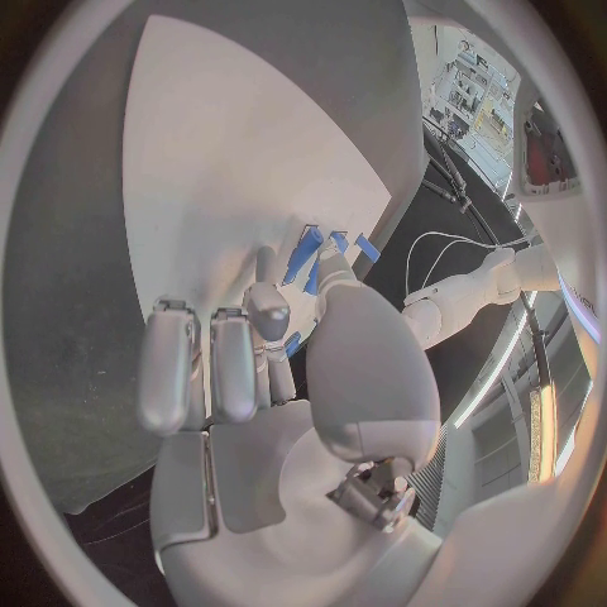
What's the range from the camera to the point at (374, 204)?
Approx. 25.1 cm.

What's the range from the camera to the point at (234, 245)?
Approx. 10.5 cm.

What's the range from the camera to the point at (180, 221)?
Approx. 6.7 cm.

